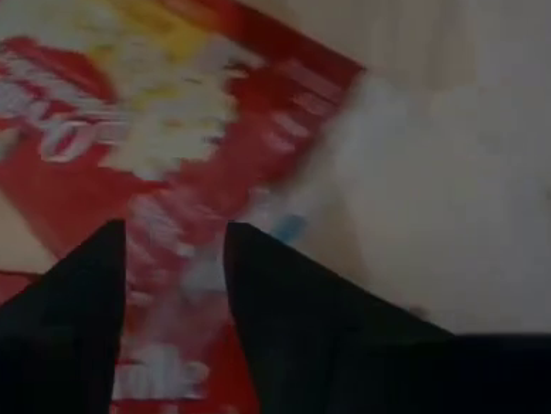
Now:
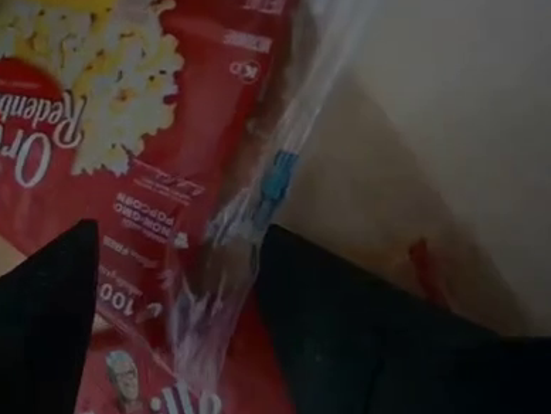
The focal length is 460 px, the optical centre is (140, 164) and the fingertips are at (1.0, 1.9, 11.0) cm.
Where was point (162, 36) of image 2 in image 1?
[225, 94]
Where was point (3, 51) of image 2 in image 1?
[73, 46]
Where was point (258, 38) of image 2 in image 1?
[299, 127]
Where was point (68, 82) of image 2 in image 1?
[126, 94]
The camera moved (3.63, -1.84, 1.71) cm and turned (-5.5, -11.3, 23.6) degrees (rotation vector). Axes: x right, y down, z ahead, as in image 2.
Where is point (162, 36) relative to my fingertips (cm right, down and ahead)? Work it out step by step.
Same point in image 1: (225, 94)
Lens distortion: small
Corrected for the turn = (225, 94) rotated by (5.5, 11.3, -23.6) degrees = (276, -6)
Disparity in x = 276 − 162 = 114 px
Pixels from centre = 276 − 140 = 136 px
Depth = (focal length × move right − pixels from centre × move ahead) ÷ disparity = (460 × 3.63 − 136 × 1.71) ÷ 114 = (1669.8 − 232.56) ÷ 114 = 1437.24 ÷ 114 = 12.6 cm
Right of the camera = (x − centre x) × depth ÷ focal length = (162 − 140) × 12.6 ÷ 460 = 0.6 cm
Down from the camera = (y − centre y) × depth ÷ focal length = (36 − 164) × 12.6 ÷ 460 = -3.5 cm
From the fingertips = (right, down, depth) − fingertips = (0.6, -3.5, 12.6) − (1.0, 1.9, 11.0) = (-0.4, -5.4, 1.6) cm
Would the fingertips close on that exact spot? no
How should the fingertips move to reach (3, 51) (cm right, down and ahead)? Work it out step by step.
Same point in image 1: (73, 46)
Lens distortion: small
Corrected for the turn = (73, 46) rotated by (5.5, 11.3, -23.6) degrees = (110, 20)
Disparity in x = 110 − 3 = 107 px
Pixels from centre = 110 − 140 = -30 px
Depth = (focal length × move right − pixels from centre × move ahead) ÷ disparity = (460 × 3.63 − (-30) × 1.71) ÷ 107 = (1669.8 − (-51.3)) ÷ 107 = 1721.1 ÷ 107 = 16.1 cm
Right of the camera = (x − centre x) × depth ÷ focal length = (3 − 140) × 16.1 ÷ 460 = -4.8 cm
Down from the camera = (y − centre y) × depth ÷ focal length = (51 − 164) × 16.1 ÷ 460 = -4.0 cm
From the fingertips = (right, down, depth) − fingertips = (-4.8, -4.0, 16.1) − (1.0, 1.9, 11.0) = (-5.8, -5.9, 5.1) cm
Would the fingertips close on that exact spot? no
